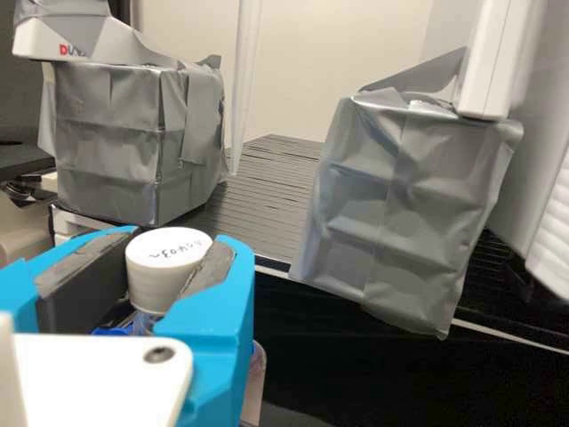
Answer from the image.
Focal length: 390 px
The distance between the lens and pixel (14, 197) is 34.0cm.
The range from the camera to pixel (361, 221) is 20.8cm.
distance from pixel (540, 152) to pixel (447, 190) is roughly 5.8cm
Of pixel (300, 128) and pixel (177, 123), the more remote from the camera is pixel (300, 128).
